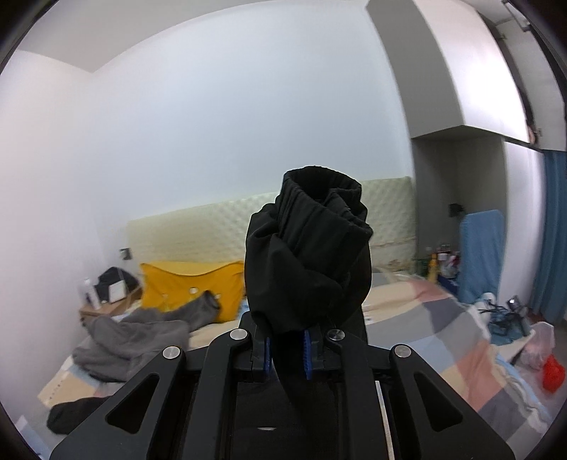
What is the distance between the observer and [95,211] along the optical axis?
1221mm

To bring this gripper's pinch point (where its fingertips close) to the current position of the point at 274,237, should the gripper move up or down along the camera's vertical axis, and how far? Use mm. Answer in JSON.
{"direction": "up", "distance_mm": 36}

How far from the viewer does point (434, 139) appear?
0.913 metres

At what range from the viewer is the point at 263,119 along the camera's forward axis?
41.30 inches

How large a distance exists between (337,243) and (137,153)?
150.8 centimetres

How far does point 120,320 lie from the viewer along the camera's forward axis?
73.6 cm

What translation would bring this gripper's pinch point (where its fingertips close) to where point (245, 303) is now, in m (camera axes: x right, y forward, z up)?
(-0.176, 0.871, -0.287)

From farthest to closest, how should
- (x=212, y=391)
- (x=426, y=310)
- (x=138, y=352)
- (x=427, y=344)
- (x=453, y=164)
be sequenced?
(x=453, y=164) → (x=426, y=310) → (x=138, y=352) → (x=427, y=344) → (x=212, y=391)

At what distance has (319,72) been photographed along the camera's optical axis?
96.4 centimetres

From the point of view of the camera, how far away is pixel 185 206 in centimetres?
116.9

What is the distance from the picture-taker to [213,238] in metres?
1.107

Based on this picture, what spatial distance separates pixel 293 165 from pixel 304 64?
629mm

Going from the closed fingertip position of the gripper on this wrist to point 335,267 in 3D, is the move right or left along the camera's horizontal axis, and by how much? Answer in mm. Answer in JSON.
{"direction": "right", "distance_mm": 21}

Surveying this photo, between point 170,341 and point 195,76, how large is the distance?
139.8 cm

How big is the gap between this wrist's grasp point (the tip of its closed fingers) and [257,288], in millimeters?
39

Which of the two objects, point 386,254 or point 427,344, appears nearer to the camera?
point 427,344

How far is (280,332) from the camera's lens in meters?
0.088

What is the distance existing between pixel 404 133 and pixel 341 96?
0.418 metres

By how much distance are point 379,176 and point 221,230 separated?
89.7 centimetres

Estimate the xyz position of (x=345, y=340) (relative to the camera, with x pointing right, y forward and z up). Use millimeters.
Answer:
(24, 74, -40)

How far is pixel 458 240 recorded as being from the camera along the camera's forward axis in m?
1.055

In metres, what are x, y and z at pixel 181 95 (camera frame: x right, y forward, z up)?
(-0.608, 1.023, 0.855)

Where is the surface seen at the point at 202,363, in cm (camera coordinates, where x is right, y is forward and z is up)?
(-2.8, 6.5, -4.5)

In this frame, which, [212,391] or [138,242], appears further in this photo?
[138,242]

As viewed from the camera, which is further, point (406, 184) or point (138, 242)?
point (138, 242)

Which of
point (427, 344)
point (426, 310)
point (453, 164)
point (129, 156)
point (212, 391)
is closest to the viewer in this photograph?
point (212, 391)

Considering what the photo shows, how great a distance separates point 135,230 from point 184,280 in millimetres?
496
